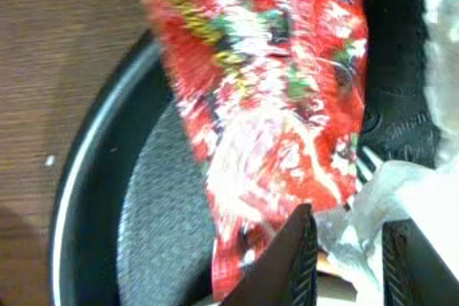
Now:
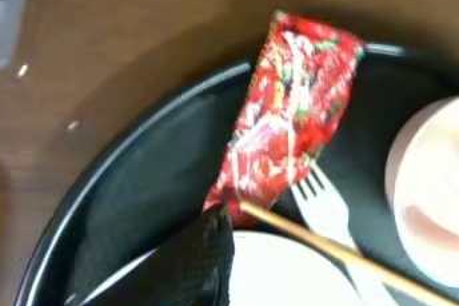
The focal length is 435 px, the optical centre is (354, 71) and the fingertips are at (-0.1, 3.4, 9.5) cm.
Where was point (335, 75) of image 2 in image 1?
out of view
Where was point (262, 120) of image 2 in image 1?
[233, 125]
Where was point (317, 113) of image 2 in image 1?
[323, 76]
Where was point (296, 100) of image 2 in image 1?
[275, 70]
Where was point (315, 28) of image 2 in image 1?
out of view
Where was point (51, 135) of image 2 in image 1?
[37, 175]
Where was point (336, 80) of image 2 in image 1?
[328, 3]
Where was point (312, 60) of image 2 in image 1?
out of view
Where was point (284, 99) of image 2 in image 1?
[252, 76]
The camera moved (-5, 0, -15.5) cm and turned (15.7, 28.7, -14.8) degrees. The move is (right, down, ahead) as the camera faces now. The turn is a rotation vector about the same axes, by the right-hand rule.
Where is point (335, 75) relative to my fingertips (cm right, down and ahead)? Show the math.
Match in image 1: out of view, so can't triangulate
Estimated depth ≈ 25.5 cm
Right of the camera = (x - centre x) · depth / focal length = (335 - 354) · 25.5 / 435 = -1.1 cm
Down from the camera = (y - centre y) · depth / focal length = (75 - 71) · 25.5 / 435 = 0.2 cm
Offset = (right, down, depth) - fingertips = (-1.1, 0.2, 25.5) - (-0.1, 3.4, 9.5) = (-1.0, -3.2, 16.0) cm
Between the fingers? no
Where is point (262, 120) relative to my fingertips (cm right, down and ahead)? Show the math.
Match in image 1: (233, 125)
Lens distortion: small
Without the rotation = (233, 125) rotated by (-15.7, -28.7, 14.8) degrees = (-131, 214)
Disparity in x = -131 - 262 = -393 px
Pixels from centre = -131 - 354 = -485 px
Depth = (focal length · move right - pixels from centre · move ahead) / disparity = (435 · (-5) - (-485) · (-15.5)) / (-393) = (-2175 - 7517.5) / (-393) = -9692.5 / (-393) = 24.7 cm
Right of the camera = (x - centre x) · depth / focal length = (262 - 354) · 24.7 / 435 = -5.2 cm
Down from the camera = (y - centre y) · depth / focal length = (120 - 71) · 24.7 / 435 = 2.8 cm
Offset = (right, down, depth) - fingertips = (-5.2, 2.8, 24.7) - (-0.1, 3.4, 9.5) = (-5.1, -0.6, 15.2) cm
Between the fingers? no
